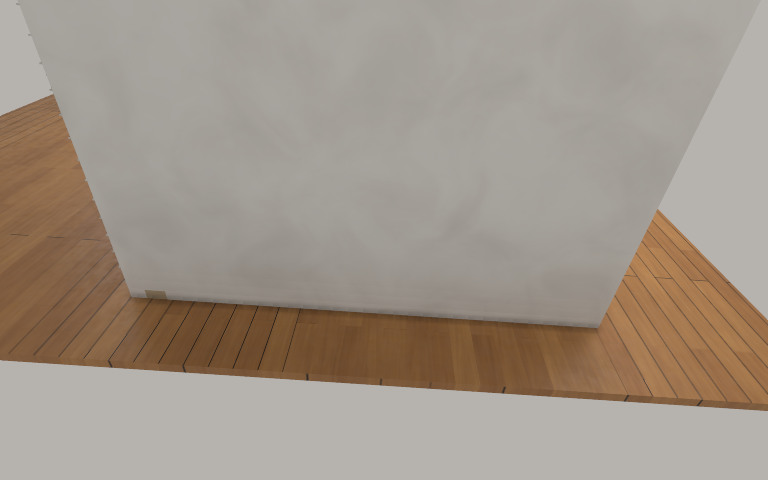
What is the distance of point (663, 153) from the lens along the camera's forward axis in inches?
64.49

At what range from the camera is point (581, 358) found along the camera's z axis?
2017mm

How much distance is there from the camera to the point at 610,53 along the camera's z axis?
4.731 ft

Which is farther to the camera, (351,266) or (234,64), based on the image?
(351,266)

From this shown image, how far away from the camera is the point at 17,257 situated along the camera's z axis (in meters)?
2.390

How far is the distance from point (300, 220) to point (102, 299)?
1.180m

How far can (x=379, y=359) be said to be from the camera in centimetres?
194.3

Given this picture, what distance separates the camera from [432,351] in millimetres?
2000

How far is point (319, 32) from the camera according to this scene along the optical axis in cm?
143.7

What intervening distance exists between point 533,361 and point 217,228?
1.600 meters

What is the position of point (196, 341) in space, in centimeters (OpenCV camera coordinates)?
(-88.1, 47.7, 196.8)

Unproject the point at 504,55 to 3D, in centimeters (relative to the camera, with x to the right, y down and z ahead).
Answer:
(41.9, -64.2, 145.7)

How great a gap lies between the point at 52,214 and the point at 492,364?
9.559ft

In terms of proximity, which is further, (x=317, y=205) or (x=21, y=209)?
(x=21, y=209)

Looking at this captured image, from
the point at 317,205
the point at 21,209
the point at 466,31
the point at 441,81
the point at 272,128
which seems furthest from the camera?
the point at 21,209

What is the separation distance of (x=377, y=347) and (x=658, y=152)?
144.3 cm

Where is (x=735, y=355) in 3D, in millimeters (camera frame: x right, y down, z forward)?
(1752, 576, 2089)

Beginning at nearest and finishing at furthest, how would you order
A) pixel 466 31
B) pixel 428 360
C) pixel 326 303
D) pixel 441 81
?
pixel 466 31 < pixel 441 81 < pixel 428 360 < pixel 326 303

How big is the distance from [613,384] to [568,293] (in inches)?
17.51

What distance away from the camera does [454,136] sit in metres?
1.629

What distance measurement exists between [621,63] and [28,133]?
4.715 metres

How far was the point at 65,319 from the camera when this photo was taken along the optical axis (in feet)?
6.670

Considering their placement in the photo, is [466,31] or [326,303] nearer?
[466,31]
